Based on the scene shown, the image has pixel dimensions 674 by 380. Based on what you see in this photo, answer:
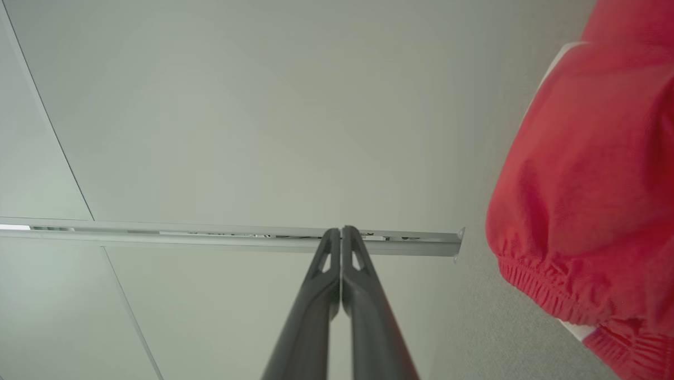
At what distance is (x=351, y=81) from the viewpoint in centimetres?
60.0

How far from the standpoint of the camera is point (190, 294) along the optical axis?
2.807 ft

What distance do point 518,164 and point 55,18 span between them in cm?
90.5

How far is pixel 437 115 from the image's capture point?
0.61 meters

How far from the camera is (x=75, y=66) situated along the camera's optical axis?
625 millimetres

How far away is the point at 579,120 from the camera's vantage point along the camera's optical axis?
4.14 inches

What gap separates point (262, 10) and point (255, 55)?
0.08 meters

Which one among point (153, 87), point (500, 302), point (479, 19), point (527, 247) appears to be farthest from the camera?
point (153, 87)

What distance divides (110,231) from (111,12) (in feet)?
1.85

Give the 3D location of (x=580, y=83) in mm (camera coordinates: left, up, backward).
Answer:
(-100, 43, -111)

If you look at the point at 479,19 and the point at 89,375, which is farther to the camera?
the point at 89,375

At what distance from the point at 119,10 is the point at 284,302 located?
0.81m

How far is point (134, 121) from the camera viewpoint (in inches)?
26.22

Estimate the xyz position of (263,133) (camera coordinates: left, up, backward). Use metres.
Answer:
(0.171, 0.131, -0.656)

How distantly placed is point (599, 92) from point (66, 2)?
35.28 inches

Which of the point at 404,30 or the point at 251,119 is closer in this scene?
the point at 404,30

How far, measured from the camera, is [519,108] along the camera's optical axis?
0.27 meters

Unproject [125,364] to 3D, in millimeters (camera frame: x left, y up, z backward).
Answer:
(847, -694, -1032)

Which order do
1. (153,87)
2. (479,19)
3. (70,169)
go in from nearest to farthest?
1. (479,19)
2. (153,87)
3. (70,169)

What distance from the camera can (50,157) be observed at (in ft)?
2.33

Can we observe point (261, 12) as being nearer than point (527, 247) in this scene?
No

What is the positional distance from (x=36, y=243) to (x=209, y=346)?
2.068 ft

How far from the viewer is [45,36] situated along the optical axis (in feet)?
1.98
